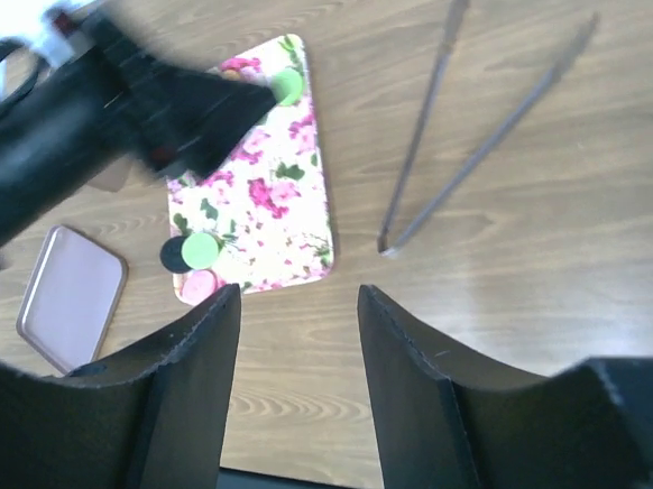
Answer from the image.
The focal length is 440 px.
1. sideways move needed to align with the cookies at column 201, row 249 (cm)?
11.6 to the left
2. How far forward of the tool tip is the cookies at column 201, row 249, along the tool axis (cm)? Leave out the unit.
23.9
